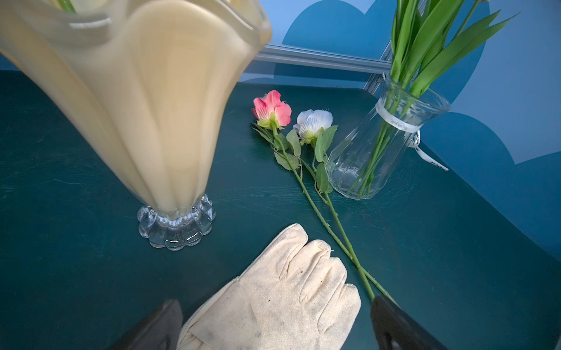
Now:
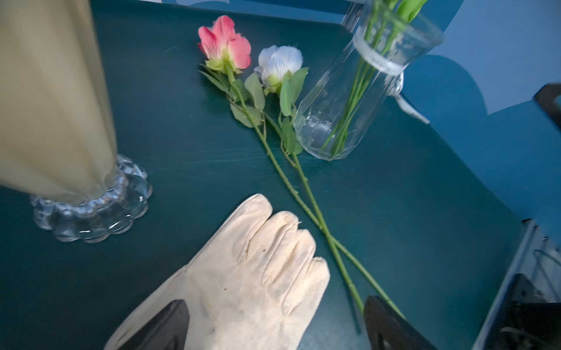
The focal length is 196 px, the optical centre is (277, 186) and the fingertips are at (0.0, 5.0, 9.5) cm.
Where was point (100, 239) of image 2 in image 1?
[178, 248]
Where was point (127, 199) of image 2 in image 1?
[200, 220]
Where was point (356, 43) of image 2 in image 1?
[378, 109]
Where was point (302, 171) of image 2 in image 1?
[333, 208]
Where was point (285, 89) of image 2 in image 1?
[319, 142]
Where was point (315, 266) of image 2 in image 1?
[347, 291]
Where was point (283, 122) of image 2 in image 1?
[317, 167]
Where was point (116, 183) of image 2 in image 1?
[197, 206]
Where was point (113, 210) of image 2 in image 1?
[190, 227]
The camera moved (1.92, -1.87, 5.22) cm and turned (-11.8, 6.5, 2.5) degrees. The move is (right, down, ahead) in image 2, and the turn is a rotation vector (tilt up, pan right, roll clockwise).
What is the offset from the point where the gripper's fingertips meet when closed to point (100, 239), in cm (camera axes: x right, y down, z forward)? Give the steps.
Match in image 1: (178, 248)
Lens distortion: small
Without the rotation = (178, 248) rotated by (11.8, -6.5, -2.5) degrees = (156, 213)
Shift in x = 156 - 100 = 56 px
Pixels from centre = 156 - 277 = -121 px
Depth = (focal length * move right - pixels from centre * move ahead) / shift = (196 * 1.92 - (-121) * 5.22) / 56 = (376.32 - (-631.62)) / 56 = 1007.94 / 56 = 18.0 cm
Right of the camera ~ -16.3 cm
Down from the camera ~ 4.5 cm
Offset = (right, down, depth) - fingertips = (-16.3, 4.5, 18.0) - (0.0, 5.0, 9.5) = (-16.3, -0.5, 8.5) cm
Would closing now pinch that exact spot? no
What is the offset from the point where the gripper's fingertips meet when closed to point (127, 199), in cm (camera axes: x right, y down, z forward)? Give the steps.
Match in image 1: (200, 220)
Lens distortion: small
Without the rotation = (200, 220) rotated by (11.8, -6.5, -2.5) degrees = (175, 184)
Shift in x = 175 - 127 = 48 px
Pixels from centre = 175 - 277 = -102 px
Depth = (focal length * move right - pixels from centre * move ahead) / shift = (196 * 1.92 - (-102) * 5.22) / 48 = (376.32 - (-532.44)) / 48 = 908.76 / 48 = 18.9 cm
Right of the camera ~ -14.5 cm
Down from the camera ~ 1.1 cm
Offset = (right, down, depth) - fingertips = (-14.5, 1.1, 18.9) - (0.0, 5.0, 9.5) = (-14.5, -3.9, 9.4) cm
Would closing now pinch that exact spot? no
